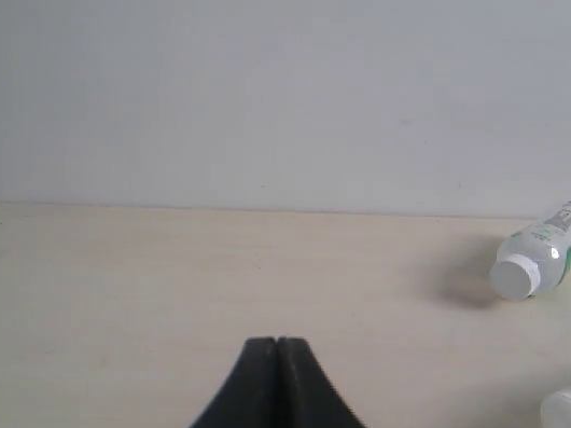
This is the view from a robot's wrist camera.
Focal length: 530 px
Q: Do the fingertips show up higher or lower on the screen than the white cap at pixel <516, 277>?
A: Lower.
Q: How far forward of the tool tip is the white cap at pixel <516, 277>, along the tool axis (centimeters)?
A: 34.4
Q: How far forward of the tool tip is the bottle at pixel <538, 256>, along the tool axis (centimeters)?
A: 35.9
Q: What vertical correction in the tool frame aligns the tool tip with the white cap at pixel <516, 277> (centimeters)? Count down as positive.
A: 13.7
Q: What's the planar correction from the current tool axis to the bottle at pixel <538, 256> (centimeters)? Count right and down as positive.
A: (24.2, 12.1)
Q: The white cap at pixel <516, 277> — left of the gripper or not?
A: No.
